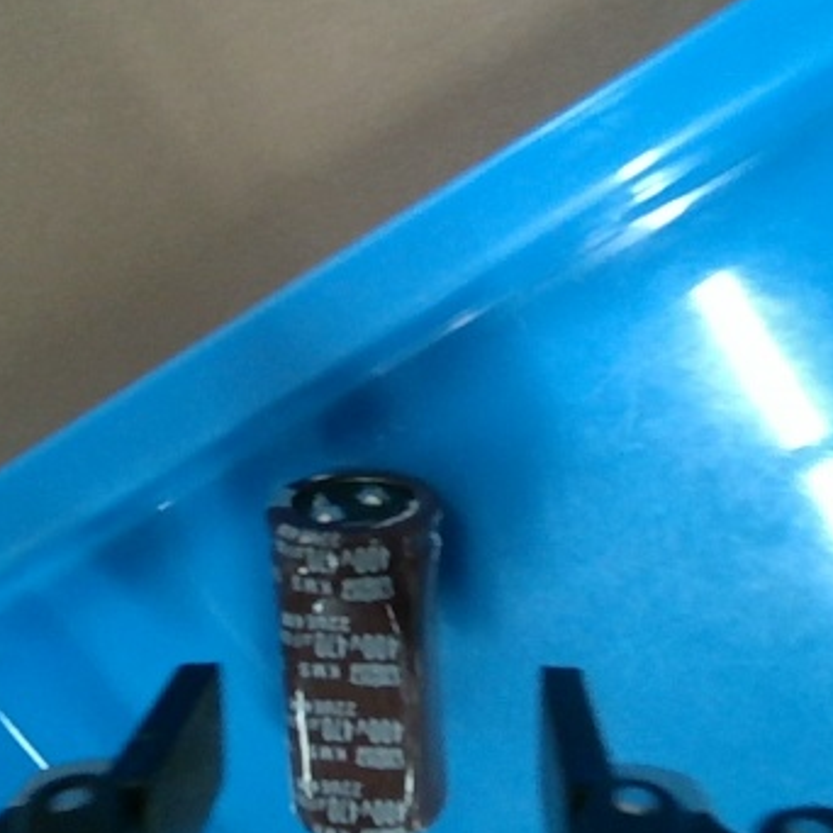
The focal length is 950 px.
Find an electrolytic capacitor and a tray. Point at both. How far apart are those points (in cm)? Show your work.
Electrolytic capacitor: at (356, 624), depth ~ 15.1 cm
Tray: at (454, 261), depth ~ 13.1 cm
Gap in the image plane ~ 5.7 cm
Depth gap = 15.1 - 13.1 = 2.0 cm
Distance = sqrt(gap in the image plane**2 + depth gap**2) = sqrt(5.7**2 + 2.0**2) = 6.0 cm
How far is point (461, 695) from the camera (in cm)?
18.6
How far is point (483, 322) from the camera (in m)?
0.16
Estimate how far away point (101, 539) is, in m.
0.18
